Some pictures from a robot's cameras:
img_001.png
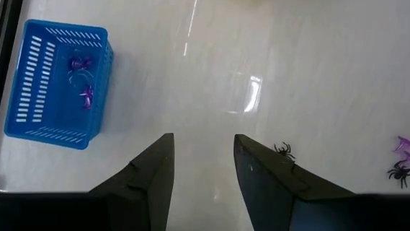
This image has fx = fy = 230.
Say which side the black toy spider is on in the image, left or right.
Right.
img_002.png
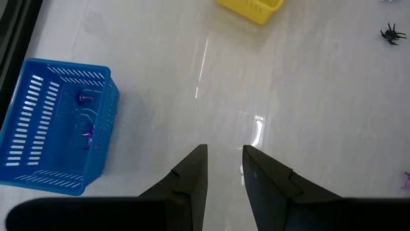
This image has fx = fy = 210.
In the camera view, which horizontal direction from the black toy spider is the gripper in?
Left.
